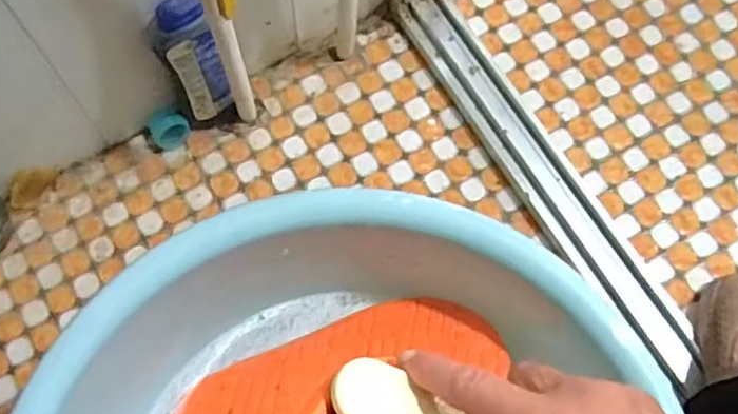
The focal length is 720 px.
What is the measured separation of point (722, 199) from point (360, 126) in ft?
1.363

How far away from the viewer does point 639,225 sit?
2.626 feet

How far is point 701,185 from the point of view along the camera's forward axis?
2.683 ft

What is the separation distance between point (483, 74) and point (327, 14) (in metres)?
0.194

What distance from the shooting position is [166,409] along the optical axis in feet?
1.865

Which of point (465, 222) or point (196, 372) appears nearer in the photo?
point (465, 222)

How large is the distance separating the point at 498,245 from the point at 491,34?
0.453 metres

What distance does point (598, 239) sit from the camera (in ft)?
2.535

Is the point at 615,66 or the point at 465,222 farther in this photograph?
the point at 615,66

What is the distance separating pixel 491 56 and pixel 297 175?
269mm

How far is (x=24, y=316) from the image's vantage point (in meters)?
0.761

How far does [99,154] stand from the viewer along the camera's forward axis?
820 millimetres

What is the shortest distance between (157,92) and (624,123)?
530mm

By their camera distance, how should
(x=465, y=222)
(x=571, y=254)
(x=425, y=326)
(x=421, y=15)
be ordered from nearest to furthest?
(x=465, y=222), (x=425, y=326), (x=571, y=254), (x=421, y=15)

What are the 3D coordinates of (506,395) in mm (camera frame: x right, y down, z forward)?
(59, 81, 308)

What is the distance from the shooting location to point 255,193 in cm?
80.9

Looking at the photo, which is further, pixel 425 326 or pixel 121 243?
pixel 121 243

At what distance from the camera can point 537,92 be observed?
33.72 inches

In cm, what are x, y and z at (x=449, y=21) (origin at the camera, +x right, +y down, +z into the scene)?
(9.5, -21.9, 85.8)

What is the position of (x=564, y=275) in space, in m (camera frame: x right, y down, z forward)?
(0.132, 0.046, 0.486)

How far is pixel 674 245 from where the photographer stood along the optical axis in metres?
0.797

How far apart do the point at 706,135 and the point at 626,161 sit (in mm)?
100

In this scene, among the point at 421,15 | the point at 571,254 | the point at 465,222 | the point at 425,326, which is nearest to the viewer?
the point at 465,222
